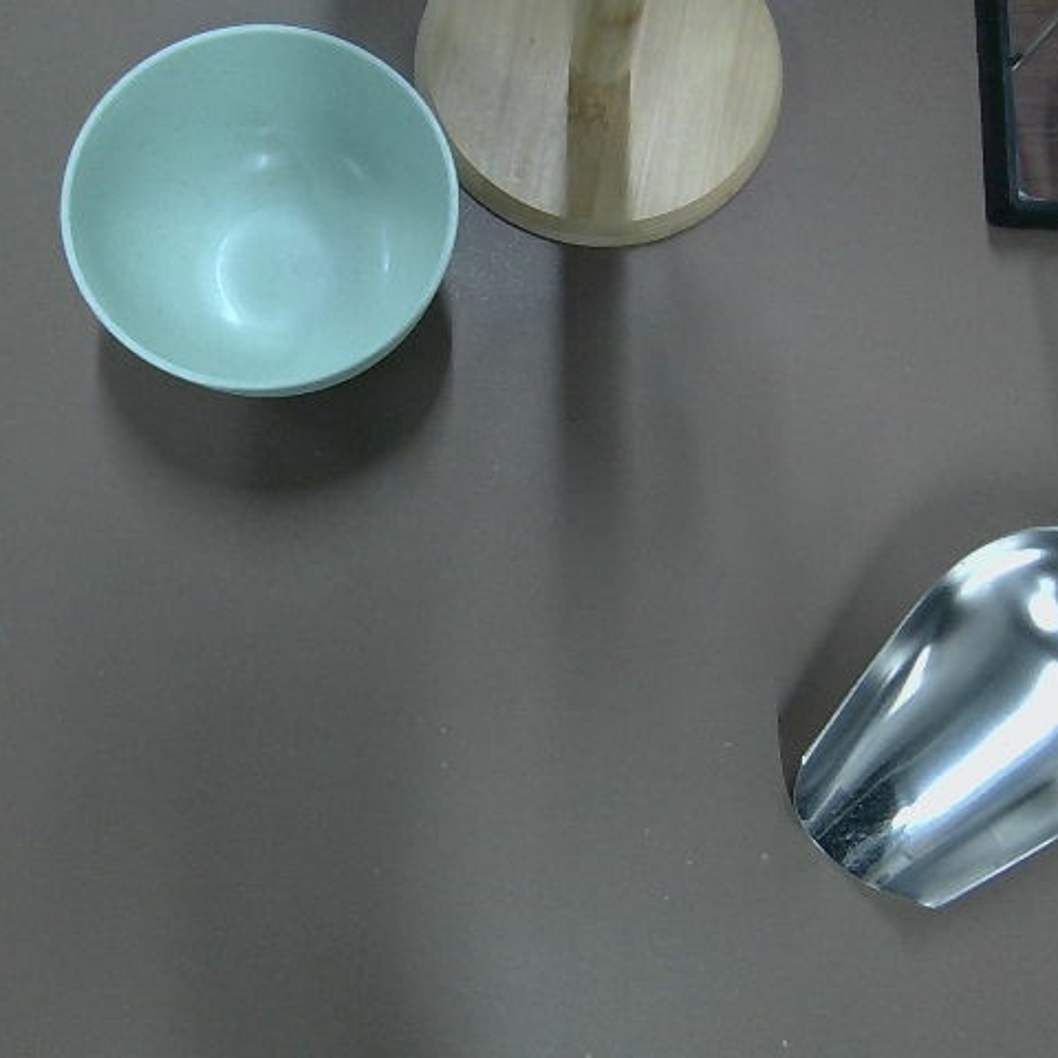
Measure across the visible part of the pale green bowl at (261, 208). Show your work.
True size ≈ 13.4 cm
Edge pixels: (86, 121), (433, 294)
Size in pixels = √((433 - 86)² + (294 - 121)²) = 388 px
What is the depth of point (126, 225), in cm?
36.5
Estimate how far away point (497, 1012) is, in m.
0.360
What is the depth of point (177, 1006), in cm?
35.6
